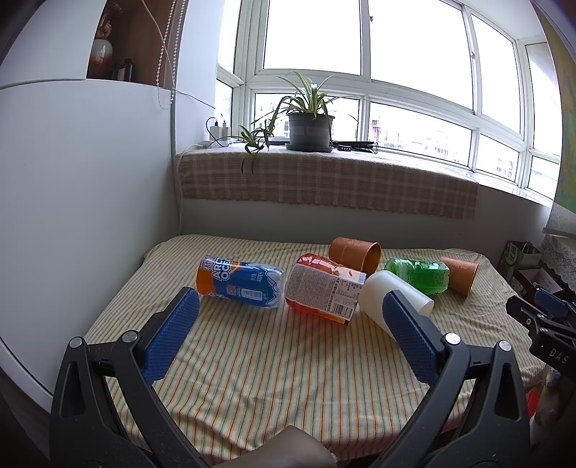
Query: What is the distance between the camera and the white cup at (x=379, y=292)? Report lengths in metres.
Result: Looks like 0.265 m.
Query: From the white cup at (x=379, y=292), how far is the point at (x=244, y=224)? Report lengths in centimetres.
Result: 43.0 cm or so.
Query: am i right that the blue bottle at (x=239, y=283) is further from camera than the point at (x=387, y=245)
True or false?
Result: False.
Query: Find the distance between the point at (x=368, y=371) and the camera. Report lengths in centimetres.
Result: Depth: 21.1 cm.
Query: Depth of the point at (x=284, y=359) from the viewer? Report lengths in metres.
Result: I'd say 0.231 m.
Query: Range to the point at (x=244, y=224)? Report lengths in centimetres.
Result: Approximately 60.9 cm.
